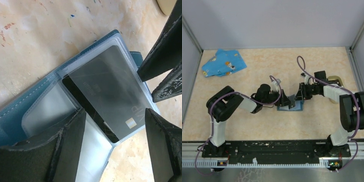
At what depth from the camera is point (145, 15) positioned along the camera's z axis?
264 mm

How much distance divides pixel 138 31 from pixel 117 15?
4.8 cm

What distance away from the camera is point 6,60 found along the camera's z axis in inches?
4.88

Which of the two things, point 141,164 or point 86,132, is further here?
point 141,164

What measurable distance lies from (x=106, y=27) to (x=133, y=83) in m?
0.088

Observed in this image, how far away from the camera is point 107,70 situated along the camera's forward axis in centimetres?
14.1

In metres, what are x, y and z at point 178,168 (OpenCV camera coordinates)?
(0.037, 0.033, 0.064)

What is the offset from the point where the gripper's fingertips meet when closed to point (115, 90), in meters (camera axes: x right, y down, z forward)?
(0.001, -0.020, 0.000)

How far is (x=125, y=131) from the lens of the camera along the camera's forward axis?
16.3cm

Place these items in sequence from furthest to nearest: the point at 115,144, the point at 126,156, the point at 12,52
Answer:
the point at 126,156, the point at 115,144, the point at 12,52

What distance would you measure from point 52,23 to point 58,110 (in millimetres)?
78

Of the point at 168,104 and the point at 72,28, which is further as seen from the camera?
the point at 168,104

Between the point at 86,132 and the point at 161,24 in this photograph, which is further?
the point at 161,24

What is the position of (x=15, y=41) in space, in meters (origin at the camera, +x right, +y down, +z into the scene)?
(-0.055, -0.037, 0.130)

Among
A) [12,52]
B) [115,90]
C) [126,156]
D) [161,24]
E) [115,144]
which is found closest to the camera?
[12,52]

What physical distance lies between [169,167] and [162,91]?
0.066 meters

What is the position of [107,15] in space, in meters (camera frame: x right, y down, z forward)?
(0.021, -0.093, 0.201)

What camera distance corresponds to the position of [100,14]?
0.632 feet

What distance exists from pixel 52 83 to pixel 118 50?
6.1cm

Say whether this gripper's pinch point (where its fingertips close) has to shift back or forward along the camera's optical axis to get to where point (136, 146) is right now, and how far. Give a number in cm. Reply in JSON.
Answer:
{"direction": "forward", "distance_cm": 6.0}

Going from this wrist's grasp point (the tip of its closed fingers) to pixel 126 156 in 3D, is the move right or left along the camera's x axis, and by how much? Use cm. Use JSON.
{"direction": "right", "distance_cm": 2.2}

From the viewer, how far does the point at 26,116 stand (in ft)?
0.412

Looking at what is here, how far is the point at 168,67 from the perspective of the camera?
5.99 inches

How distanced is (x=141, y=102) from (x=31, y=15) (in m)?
0.121

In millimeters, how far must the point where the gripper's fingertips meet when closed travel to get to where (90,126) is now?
27

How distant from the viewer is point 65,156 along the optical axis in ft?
0.307

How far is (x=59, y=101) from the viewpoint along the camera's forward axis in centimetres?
14.1
